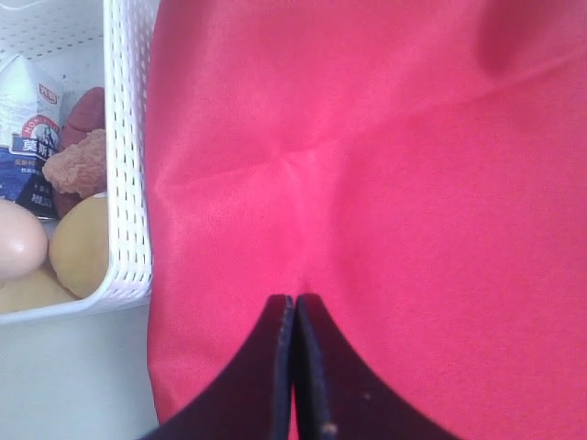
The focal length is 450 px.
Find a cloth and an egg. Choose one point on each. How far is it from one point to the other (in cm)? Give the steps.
Cloth: pixel (376, 156), depth: about 26.4 cm
Egg: pixel (23, 237), depth: about 23.9 cm
Gap in the image plane: about 19.6 cm
Depth gap = 26.4 - 23.9 = 2.5 cm
Distance = sqrt(gap in the image plane^2 + depth gap^2) = sqrt(19.6^2 + 2.5^2) = 19.8 cm
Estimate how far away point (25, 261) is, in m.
0.240
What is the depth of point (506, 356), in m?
0.224
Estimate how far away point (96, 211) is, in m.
0.242
